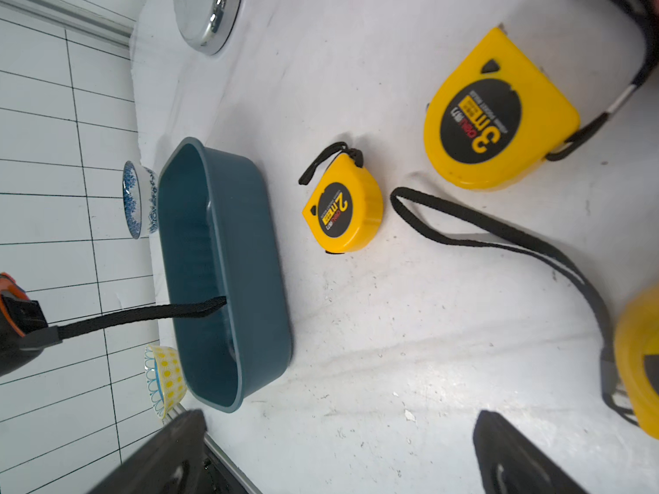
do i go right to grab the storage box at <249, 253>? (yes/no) No.
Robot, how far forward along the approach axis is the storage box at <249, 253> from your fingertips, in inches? Approximately 6.8 in.
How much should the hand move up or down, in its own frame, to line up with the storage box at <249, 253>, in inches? 0.9 in down.
